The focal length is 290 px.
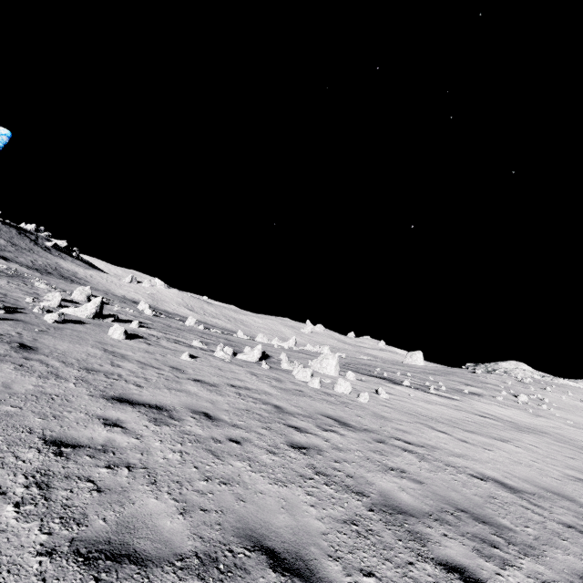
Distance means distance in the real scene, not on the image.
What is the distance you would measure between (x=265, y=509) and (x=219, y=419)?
298 cm

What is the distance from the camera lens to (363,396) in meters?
12.1

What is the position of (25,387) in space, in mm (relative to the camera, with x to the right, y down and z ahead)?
(-5195, 1874, 5684)

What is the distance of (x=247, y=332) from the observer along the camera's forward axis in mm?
69250

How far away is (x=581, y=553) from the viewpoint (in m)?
4.93

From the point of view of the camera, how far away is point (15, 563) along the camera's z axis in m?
2.42

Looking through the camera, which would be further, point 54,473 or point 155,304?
point 155,304

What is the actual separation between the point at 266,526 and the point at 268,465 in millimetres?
1503

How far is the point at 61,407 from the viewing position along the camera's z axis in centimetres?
529

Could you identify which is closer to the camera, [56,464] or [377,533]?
[56,464]

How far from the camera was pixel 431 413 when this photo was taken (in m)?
12.9

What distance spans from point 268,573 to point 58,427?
152 inches

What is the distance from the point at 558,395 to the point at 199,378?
3322 centimetres

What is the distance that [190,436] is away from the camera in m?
5.46

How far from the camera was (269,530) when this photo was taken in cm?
360

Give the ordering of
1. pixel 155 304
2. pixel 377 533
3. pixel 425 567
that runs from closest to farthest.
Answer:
pixel 425 567
pixel 377 533
pixel 155 304

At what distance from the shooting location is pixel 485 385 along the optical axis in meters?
25.3

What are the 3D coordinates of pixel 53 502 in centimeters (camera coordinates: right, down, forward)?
(-257, 228, 315)

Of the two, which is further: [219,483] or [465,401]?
[465,401]

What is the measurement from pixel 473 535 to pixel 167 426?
554 cm

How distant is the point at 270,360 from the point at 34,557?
47.3 feet

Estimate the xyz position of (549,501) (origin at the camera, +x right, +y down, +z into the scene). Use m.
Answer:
(6.01, 4.88, 6.78)

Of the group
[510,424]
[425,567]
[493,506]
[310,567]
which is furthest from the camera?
[510,424]
